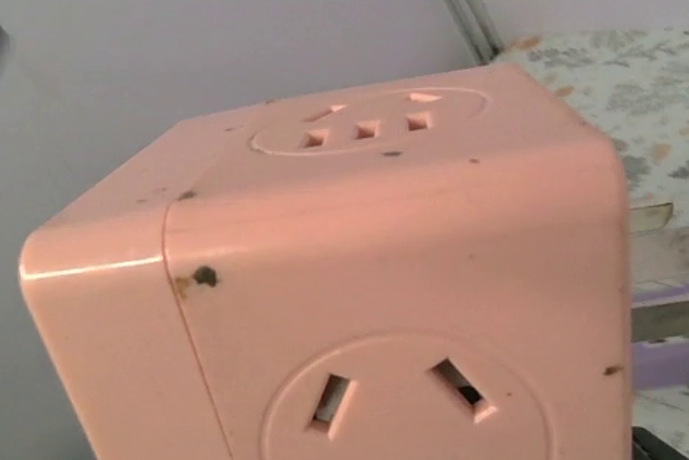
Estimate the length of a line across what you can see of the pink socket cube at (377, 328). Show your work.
Physical span ≈ 6.0 cm
Edge pixels: (38, 328), (629, 328)
Span in the image = 629 - 38 = 591 px
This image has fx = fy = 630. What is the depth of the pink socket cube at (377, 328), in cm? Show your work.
Depth = focal length × physical span / span in the image = 630 × 6.0 / 591 = 6.4 cm
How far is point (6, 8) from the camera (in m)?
0.537
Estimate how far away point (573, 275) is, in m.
0.060
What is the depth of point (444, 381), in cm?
6.6
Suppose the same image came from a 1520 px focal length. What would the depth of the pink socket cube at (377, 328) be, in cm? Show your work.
Depth = focal length × physical span / span in the image = 1520 × 6.0 / 591 = 15.4 cm
